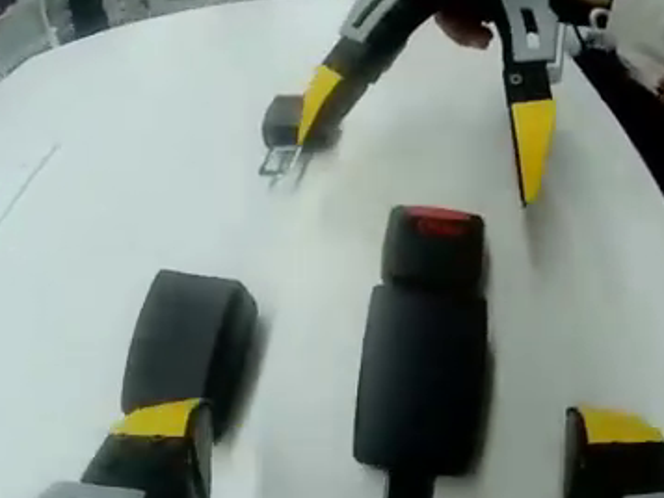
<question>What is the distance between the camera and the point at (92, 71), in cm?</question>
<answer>46 cm</answer>
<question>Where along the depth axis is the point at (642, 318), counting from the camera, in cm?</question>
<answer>17 cm</answer>
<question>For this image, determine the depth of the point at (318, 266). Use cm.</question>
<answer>21 cm</answer>
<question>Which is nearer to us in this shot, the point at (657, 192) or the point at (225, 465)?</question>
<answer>The point at (225, 465)</answer>
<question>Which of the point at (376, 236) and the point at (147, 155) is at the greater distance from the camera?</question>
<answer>The point at (147, 155)</answer>
